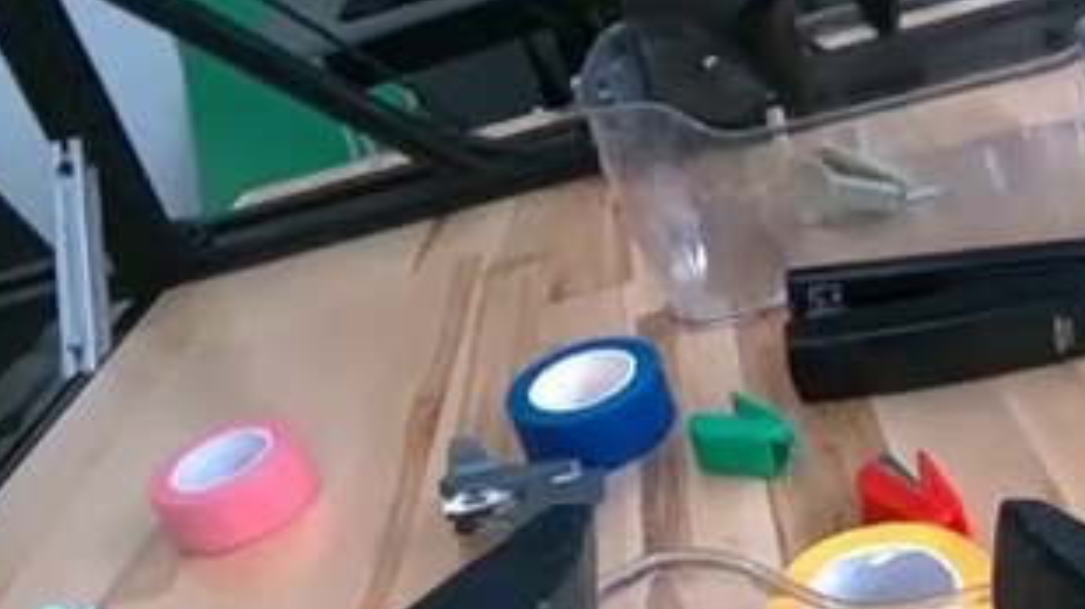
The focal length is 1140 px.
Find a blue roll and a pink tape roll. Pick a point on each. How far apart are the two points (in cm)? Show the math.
Blue roll: pixel (593, 400), depth ≈ 43.6 cm
Pink tape roll: pixel (236, 488), depth ≈ 43.3 cm
Gap in the image plane ≈ 14.0 cm
Depth gap = 43.6 − 43.3 = 0.3 cm
Total distance = √(gap in the image plane² + depth gap²) = √(14.0² + 0.3²) = 14.0 cm
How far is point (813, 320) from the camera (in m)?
0.42
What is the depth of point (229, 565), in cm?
42.8
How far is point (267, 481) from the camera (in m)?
0.44
